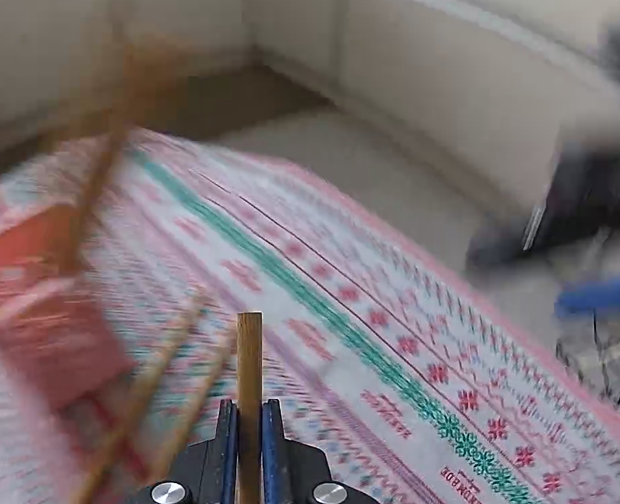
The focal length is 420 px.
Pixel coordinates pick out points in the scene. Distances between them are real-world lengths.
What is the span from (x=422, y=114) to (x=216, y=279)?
2.257 feet

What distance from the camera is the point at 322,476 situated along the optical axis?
0.270ft

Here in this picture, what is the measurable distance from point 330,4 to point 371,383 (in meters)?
0.910

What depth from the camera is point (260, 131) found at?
957 mm

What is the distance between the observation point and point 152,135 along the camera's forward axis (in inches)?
17.05

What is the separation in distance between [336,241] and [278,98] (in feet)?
2.854

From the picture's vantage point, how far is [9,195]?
0.337 m

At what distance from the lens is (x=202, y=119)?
0.987 metres

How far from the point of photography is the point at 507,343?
0.910 ft

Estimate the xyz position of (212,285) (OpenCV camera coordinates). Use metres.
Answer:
(-0.070, 0.023, 0.292)

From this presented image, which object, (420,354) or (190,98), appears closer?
(420,354)

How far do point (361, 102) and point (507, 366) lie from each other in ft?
2.692

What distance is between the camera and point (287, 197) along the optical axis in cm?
37.0

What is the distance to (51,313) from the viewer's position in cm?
16.6

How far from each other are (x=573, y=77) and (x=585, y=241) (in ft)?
1.924

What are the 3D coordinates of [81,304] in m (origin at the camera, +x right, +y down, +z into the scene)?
(-0.109, 0.023, 0.177)

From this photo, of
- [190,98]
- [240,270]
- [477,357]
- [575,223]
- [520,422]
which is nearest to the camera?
[575,223]

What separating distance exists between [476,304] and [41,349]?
0.963ft

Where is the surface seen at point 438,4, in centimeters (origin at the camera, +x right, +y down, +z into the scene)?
(25.3, -46.9, 65.6)

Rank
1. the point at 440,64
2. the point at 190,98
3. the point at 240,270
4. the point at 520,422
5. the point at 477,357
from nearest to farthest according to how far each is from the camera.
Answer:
1. the point at 520,422
2. the point at 477,357
3. the point at 240,270
4. the point at 440,64
5. the point at 190,98

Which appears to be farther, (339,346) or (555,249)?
(339,346)

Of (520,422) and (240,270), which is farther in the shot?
(240,270)

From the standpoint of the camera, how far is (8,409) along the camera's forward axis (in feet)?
0.668
